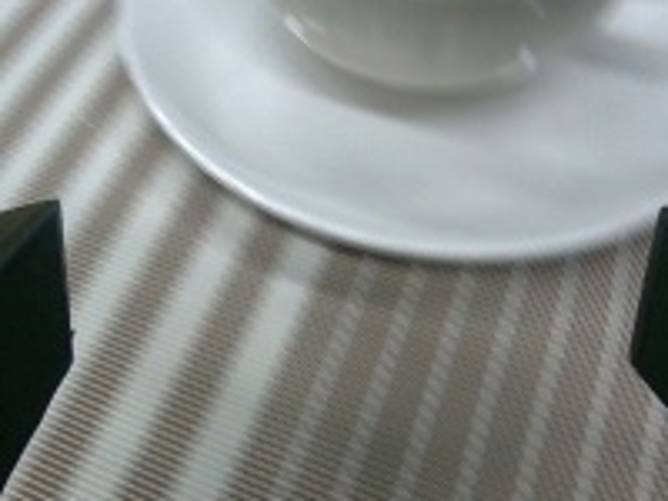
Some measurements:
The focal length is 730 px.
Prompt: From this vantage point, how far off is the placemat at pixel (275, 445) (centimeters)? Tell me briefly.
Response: Roughly 17.4cm from the viewpoint.

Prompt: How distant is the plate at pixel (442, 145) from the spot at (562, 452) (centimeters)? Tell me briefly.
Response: Roughly 9.3cm in a straight line.

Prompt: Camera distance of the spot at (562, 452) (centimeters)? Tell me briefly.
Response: Roughly 17.8cm.

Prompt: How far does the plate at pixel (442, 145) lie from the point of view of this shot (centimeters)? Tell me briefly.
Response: Roughly 22.1cm.

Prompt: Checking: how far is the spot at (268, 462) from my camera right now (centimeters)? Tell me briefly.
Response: 17.3cm from the camera.

